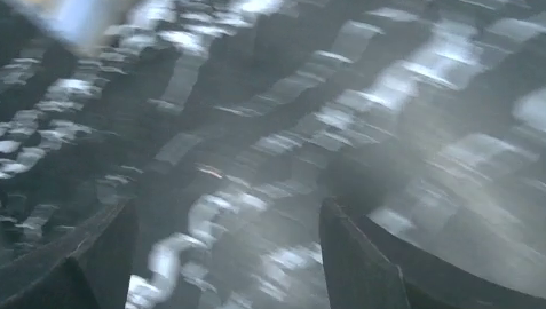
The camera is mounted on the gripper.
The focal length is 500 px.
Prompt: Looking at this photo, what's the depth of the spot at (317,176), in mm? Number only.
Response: 291

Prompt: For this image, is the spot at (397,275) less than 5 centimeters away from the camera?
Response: No.

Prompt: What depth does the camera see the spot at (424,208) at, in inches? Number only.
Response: 10.9

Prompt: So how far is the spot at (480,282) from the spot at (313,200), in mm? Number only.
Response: 206

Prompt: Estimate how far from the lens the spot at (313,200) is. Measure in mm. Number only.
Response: 291

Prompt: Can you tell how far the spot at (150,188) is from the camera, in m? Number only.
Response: 0.315

